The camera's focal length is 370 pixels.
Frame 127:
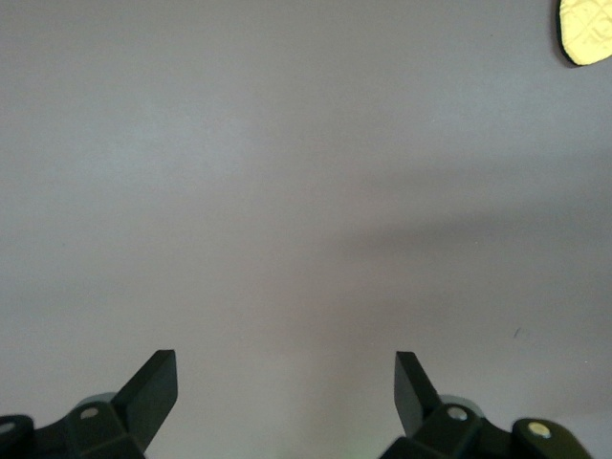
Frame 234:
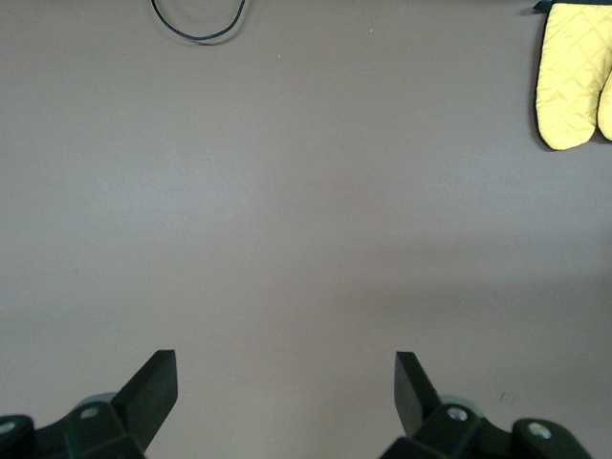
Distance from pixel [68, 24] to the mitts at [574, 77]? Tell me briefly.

approx 82.3 centimetres

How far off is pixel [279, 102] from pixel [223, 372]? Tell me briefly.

Roughly 46.1 centimetres.

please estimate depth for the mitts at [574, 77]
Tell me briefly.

59.5 centimetres.

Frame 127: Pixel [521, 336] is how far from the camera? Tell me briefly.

Estimated at 62.6 centimetres.

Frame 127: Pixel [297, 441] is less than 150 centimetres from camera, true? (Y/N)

Y

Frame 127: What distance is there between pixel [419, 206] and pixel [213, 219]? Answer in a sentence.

It's about 31.9 centimetres.

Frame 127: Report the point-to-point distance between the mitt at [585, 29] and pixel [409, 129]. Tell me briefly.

Roughly 27.1 centimetres.

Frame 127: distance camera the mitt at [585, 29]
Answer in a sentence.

The depth is 51.3 centimetres.

